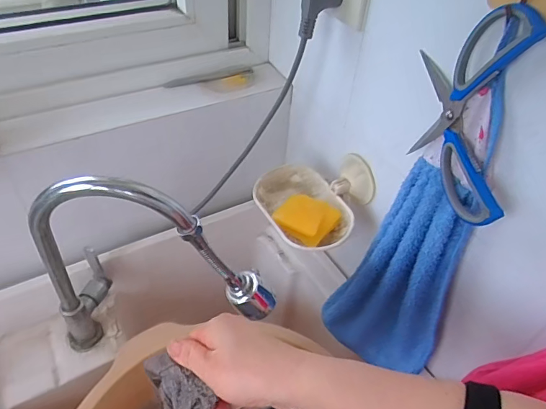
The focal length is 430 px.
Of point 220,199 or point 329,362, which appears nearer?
point 329,362

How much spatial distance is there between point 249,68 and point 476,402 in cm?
49.9

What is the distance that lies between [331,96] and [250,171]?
23.1cm

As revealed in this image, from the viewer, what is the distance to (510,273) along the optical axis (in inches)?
15.77

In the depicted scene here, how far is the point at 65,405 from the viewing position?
52.0 centimetres

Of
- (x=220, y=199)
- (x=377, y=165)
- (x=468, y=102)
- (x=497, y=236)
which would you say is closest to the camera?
(x=468, y=102)

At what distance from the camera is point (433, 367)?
55.6 centimetres

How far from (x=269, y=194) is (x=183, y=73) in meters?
0.21

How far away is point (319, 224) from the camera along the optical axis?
1.678 feet

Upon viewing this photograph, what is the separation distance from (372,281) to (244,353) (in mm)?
252

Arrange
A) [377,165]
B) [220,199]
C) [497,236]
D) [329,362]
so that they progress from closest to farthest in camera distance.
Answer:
[329,362]
[497,236]
[377,165]
[220,199]

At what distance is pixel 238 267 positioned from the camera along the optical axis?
0.77m

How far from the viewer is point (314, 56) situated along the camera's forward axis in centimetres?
55.2

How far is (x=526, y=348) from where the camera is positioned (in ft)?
1.33

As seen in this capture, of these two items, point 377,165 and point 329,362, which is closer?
point 329,362

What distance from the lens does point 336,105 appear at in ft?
1.78

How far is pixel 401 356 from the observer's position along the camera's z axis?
1.794 ft

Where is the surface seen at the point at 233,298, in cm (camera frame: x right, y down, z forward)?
(-4.6, 10.8, 49.2)

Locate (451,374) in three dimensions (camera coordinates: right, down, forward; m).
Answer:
(0.223, 0.212, 0.531)

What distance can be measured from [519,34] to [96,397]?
0.55 metres

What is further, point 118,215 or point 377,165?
point 118,215

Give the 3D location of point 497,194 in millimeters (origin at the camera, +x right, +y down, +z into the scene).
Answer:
(202, -9, 383)

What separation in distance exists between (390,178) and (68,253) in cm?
41.6
